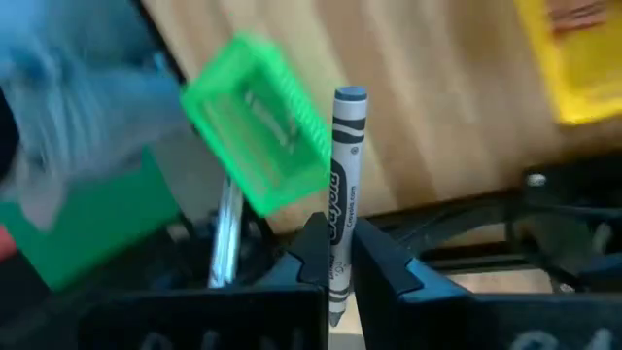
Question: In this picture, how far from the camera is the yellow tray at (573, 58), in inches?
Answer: around 8.4 inches

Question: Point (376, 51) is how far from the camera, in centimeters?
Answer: around 27.5 centimeters

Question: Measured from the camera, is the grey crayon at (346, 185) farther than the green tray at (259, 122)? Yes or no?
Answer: no

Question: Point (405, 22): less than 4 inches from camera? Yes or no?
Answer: no

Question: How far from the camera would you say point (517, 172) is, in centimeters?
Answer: around 27.0 centimeters

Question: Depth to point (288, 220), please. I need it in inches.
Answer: around 16.0 inches

